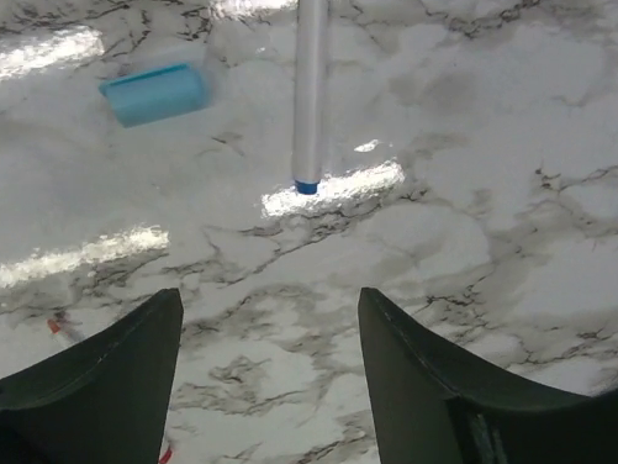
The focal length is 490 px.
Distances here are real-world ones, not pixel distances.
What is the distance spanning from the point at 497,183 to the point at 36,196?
237 mm

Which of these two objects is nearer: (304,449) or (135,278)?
(135,278)

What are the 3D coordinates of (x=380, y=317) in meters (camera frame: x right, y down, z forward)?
(0.016, 0.020, 0.113)

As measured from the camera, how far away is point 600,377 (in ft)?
1.087

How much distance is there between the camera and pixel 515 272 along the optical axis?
0.950 ft

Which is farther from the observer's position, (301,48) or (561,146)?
(561,146)

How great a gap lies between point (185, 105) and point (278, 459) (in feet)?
0.749

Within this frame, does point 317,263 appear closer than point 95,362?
No

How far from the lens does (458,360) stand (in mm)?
89

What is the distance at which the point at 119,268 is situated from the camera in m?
0.247

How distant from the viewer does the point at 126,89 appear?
0.200 metres

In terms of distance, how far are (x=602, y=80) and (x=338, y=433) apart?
25.3cm

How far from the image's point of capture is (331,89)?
0.234 m

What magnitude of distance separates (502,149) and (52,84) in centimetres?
22.4

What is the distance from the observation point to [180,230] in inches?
9.65

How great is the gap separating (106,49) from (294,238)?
127 millimetres

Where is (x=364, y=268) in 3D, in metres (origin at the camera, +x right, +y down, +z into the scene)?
(0.031, 0.020, 0.271)

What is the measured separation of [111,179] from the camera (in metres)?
0.230

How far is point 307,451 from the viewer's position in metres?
0.312

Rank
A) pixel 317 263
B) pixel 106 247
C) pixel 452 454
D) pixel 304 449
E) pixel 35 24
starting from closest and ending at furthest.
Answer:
pixel 452 454 → pixel 35 24 → pixel 106 247 → pixel 317 263 → pixel 304 449

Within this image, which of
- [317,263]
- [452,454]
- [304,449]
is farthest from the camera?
[304,449]

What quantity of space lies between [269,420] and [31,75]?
0.228m

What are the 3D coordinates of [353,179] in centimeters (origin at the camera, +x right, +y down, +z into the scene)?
(2.3, -2.7, 25.2)
